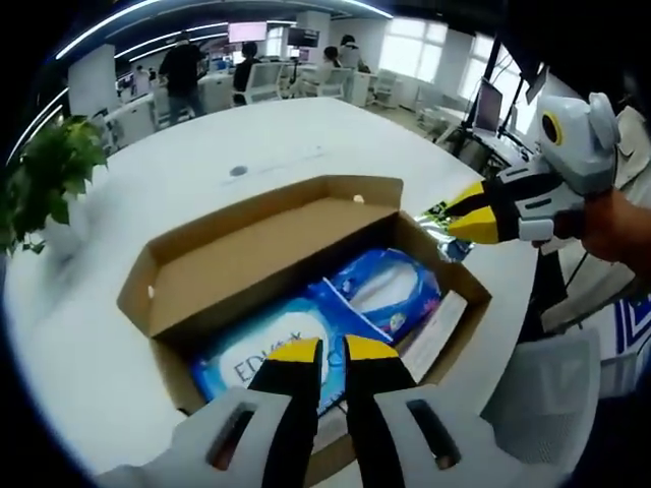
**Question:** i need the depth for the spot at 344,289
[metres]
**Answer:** Roughly 0.21 m from the viewpoint.

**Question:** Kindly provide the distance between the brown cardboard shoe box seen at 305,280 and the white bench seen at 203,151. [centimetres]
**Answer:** Around 50 cm, point to point.

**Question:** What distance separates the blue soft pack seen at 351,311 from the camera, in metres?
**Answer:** Depth: 0.20 m.

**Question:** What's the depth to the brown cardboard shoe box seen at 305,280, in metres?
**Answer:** The depth is 0.21 m.

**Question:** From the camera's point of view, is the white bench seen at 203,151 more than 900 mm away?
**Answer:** No.

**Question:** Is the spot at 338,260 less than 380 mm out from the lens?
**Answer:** Yes.

